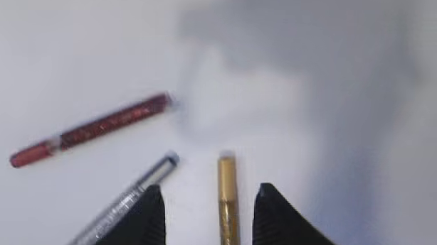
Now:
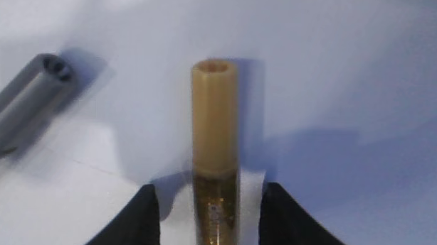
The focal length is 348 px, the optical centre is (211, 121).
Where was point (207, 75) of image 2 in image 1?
[223, 161]
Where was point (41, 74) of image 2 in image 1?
[167, 161]
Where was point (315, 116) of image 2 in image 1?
[267, 179]
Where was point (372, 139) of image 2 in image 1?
[292, 189]
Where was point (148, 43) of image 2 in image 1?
[202, 152]
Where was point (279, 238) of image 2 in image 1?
on the gripper
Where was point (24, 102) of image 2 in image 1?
[160, 172]
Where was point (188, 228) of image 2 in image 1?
[217, 238]
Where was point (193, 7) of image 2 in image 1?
[218, 139]
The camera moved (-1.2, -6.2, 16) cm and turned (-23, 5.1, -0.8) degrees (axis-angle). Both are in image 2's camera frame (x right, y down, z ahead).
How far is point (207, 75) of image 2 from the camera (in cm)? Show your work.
Match in image 1: (223, 161)
Lens distortion: small
Corrected for the turn = (223, 161) rotated by (23, -5.1, 0.8) degrees = (192, 18)
Parallax in y = 18 − 75 = -57 px
Pixels from centre = 18 − 121 = -103 px
Depth = (focal length × move down − pixels from centre × move ahead) / parallax = (348 × (-6.2) − (-103) × 16) / (-57) = (-2157.6 − (-1648)) / (-57) = -509.6 / (-57) = 8.9 cm
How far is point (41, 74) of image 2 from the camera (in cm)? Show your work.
Match in image 1: (167, 161)
Lens distortion: small
Corrected for the turn = (167, 161) rotated by (23, -5.1, 0.8) degrees = (133, 17)
Parallax in x = 133 − 41 = 92 px
Pixels from centre = 133 − 211 = -78 px
Depth = (focal length × move right − pixels from centre × move ahead) / parallax = (348 × (-1.2) − (-78) × 16) / 92 = (-417.6 − (-1248)) / 92 = 830.4 / 92 = 9.0 cm
